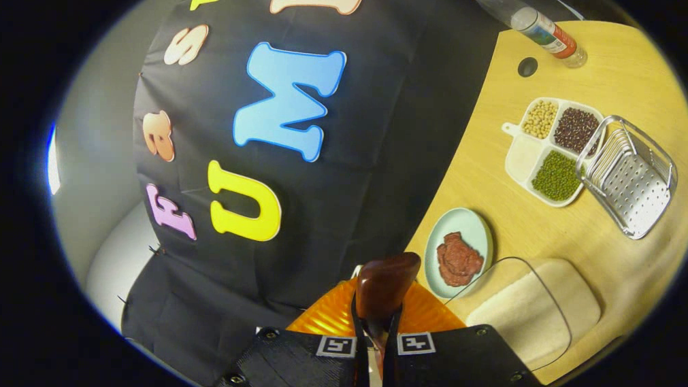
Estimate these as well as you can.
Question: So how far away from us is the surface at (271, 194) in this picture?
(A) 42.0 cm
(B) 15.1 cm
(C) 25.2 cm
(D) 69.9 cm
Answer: (D)

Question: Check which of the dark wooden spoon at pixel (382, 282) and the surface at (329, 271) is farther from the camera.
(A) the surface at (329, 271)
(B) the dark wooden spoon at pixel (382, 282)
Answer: (A)

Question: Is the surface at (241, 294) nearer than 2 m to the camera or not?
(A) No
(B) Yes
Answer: (B)

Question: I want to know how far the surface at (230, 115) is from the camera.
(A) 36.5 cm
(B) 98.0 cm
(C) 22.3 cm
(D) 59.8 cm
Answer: (D)

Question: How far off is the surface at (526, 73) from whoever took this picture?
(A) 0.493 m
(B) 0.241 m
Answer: (B)

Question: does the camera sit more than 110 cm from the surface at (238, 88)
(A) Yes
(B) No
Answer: (B)

